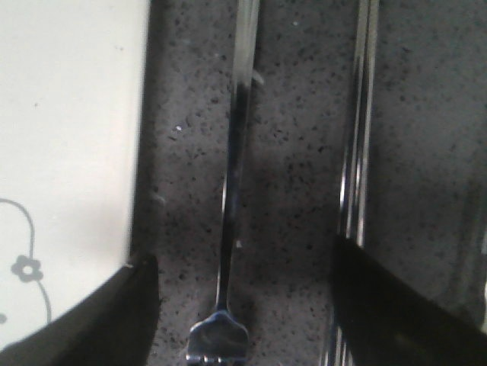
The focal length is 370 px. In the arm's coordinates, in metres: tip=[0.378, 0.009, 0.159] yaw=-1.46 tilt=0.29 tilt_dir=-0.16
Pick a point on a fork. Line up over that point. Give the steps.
Fork: at (232, 191)
Spot straight below the gripper: (241, 242)
Offset right in the image ≈ -0.004 m
Offset up in the image ≈ 0.022 m
Image right, in the arm's axes = (cos(yaw), sin(yaw)) = (cos(-1.46), sin(-1.46)) = (0.111, -0.994)
Image up, in the arm's axes = (-sin(yaw), cos(yaw)) = (0.994, 0.111)
Move = offset right × image right + offset up × image up = -0.004 × (0.111, -0.994) + 0.022 × (0.994, 0.111) = (0.021, 0.006) m
Target = tip + move = (0.378, 0.009) + (0.021, 0.006) = (0.399, 0.015) m
Length of the move = √(0.021² + 0.006²) = 0.022 m
Lined up before the move (within 0.02 m)? 0.022 ≥ 0.02, so no
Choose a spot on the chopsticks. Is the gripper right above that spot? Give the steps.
Chopsticks: at (358, 137)
Spot straight below the gripper: (241, 242)
Offset right in the image ≈ 0.049 m
Offset up in the image ≈ 0.043 m
Image right, in the arm's axes = (cos(yaw), sin(yaw)) = (cos(-1.46), sin(-1.46)) = (0.111, -0.994)
Image up, in the arm's axes = (-sin(yaw), cos(yaw)) = (0.994, 0.111)
Move = offset right × image right + offset up × image up = 0.049 × (0.111, -0.994) + 0.043 × (0.994, 0.111) = (0.048, -0.044) m
Target = tip + move = (0.378, 0.009) + (0.048, -0.044) = (0.426, -0.035) m
Length of the move = √(0.048² + (-0.044)²) = 0.065 m
Lined up (within 0.02 m)? 0.065 ≥ 0.02, so no
